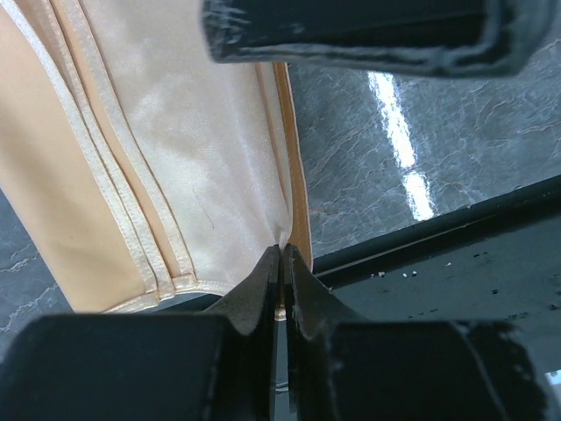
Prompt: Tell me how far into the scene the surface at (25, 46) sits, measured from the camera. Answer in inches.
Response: Around 6.4 in.

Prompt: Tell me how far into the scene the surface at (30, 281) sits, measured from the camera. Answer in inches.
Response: Around 8.8 in.

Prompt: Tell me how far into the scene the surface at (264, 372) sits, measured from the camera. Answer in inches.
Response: Around 3.0 in.

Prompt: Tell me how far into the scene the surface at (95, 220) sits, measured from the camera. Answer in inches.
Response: Around 7.7 in.

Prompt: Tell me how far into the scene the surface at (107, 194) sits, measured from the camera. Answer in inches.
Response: Around 7.4 in.

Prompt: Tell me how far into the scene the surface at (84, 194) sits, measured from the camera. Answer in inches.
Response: Around 7.5 in.

